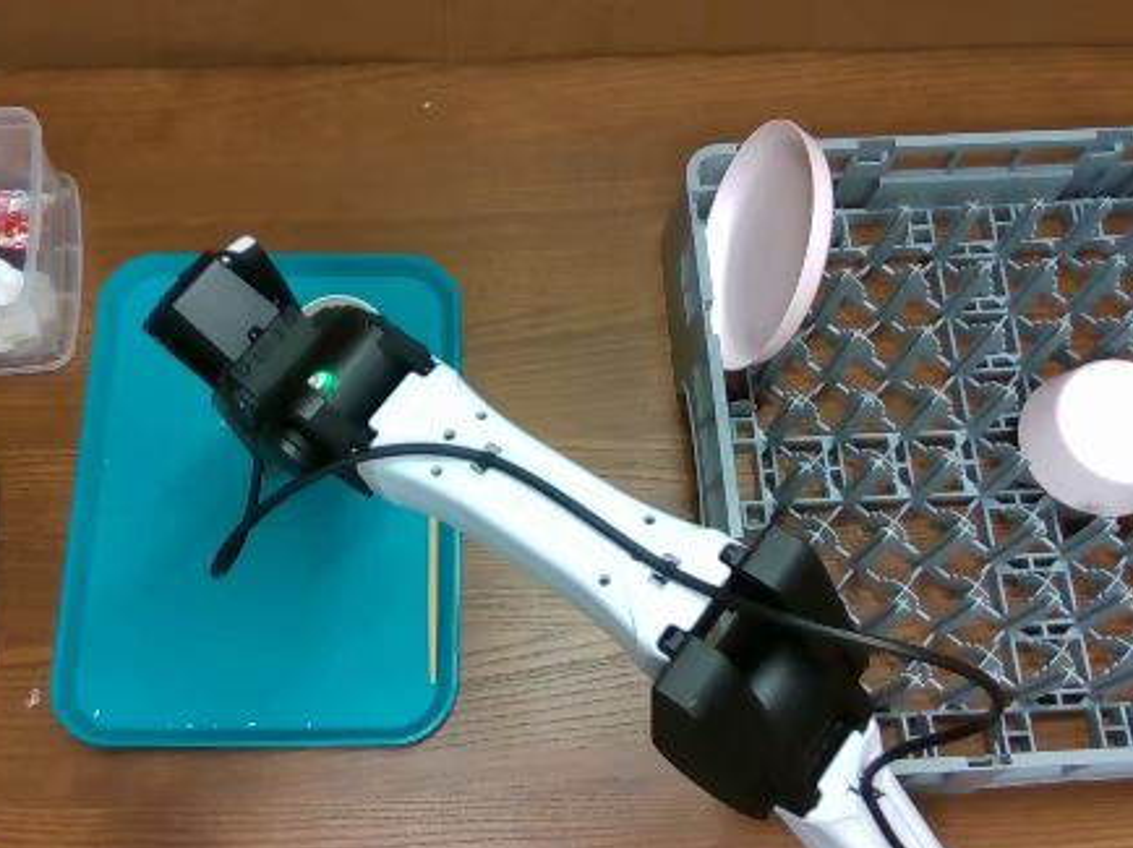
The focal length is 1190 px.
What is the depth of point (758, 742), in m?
0.507
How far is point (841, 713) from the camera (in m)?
0.559
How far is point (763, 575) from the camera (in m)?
0.497
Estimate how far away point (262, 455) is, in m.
0.748
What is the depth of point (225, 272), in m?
0.611
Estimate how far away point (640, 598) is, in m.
0.502
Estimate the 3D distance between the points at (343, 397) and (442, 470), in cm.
6.2
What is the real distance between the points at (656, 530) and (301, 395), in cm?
18.0
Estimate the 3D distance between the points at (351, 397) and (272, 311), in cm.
8.7
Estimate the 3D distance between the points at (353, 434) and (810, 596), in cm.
21.6
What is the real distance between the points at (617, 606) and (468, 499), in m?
0.083
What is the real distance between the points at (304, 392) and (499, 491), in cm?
10.9
